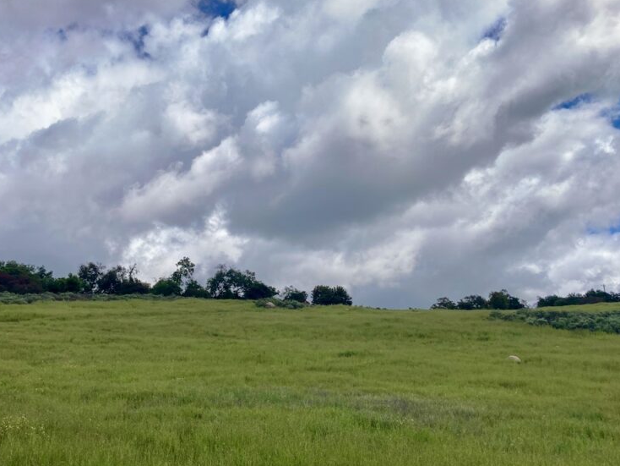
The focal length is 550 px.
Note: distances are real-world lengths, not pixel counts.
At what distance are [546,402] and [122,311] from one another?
122ft

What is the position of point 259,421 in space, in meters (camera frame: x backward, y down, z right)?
(-10.31, 3.54, -0.95)

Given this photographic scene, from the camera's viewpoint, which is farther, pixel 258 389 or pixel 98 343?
pixel 98 343

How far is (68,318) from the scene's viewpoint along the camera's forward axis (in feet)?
124

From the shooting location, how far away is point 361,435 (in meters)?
9.53

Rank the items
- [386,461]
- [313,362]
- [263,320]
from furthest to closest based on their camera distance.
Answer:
1. [263,320]
2. [313,362]
3. [386,461]

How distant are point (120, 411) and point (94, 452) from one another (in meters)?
4.47

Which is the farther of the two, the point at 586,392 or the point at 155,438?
the point at 586,392

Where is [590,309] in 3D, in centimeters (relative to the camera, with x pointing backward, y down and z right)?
(-5949, 795, 2887)

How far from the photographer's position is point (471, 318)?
45.4m

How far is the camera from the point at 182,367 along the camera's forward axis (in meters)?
19.8

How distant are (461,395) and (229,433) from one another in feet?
30.2

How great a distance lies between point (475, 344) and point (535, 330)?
9.46 meters

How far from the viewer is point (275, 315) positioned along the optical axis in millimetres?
46221

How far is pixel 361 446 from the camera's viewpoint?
334 inches

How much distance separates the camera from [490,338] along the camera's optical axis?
3396cm

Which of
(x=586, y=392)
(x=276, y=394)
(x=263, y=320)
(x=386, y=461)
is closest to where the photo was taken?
(x=386, y=461)

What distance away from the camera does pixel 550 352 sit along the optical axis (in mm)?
28148

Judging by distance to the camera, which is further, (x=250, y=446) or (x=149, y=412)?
(x=149, y=412)

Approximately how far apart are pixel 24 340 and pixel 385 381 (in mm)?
17845

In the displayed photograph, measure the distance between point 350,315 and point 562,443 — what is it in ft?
119

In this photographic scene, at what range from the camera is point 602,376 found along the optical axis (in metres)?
21.2

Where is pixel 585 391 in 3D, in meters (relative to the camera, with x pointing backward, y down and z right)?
(-18.10, 5.01, 8.67)
